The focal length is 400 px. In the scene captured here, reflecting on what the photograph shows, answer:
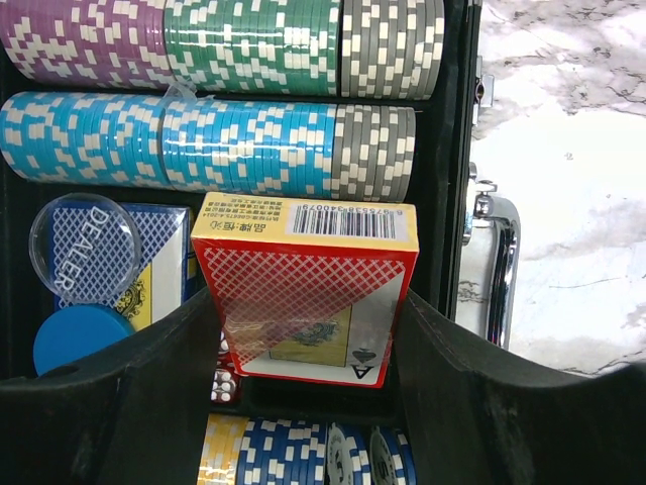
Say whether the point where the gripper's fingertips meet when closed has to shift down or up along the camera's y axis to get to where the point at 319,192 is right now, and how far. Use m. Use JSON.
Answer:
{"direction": "up", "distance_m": 0.041}

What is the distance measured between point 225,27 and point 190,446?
14.4 cm

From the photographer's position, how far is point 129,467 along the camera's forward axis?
7.5 cm

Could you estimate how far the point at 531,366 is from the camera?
0.248 feet

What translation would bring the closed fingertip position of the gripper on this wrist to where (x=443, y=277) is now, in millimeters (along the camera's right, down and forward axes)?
(55, -6, 17)

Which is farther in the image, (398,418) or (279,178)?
(398,418)

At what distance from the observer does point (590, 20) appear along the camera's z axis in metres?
0.186

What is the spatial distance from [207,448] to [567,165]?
216 mm

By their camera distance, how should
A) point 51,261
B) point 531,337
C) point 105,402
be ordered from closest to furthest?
point 105,402
point 51,261
point 531,337

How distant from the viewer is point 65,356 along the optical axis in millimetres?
182

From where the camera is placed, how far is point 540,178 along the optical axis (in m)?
0.195

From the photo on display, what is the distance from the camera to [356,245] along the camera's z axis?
110mm

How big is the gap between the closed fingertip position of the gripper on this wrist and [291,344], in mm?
22

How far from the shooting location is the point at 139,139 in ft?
0.510

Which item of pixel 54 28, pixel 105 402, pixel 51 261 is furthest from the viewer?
pixel 51 261

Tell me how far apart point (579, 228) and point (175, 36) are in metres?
0.204

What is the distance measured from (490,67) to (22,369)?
26.3 cm

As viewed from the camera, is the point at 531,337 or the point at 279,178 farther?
the point at 531,337

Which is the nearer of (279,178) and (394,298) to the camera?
(394,298)

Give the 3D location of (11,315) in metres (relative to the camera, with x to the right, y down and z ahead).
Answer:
(-0.140, 0.032, 0.174)

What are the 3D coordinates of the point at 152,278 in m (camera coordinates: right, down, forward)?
(-0.079, 0.016, 0.182)

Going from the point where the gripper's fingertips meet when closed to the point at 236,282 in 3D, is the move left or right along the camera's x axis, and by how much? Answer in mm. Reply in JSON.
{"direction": "left", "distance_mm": 22}

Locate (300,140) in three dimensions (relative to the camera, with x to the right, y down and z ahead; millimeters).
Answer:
(-10, -40, 152)

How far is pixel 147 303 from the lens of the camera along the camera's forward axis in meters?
0.183

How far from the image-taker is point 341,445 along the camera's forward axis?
0.177 m

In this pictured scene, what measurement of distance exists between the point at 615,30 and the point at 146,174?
0.225m

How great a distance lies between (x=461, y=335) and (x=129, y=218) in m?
0.151
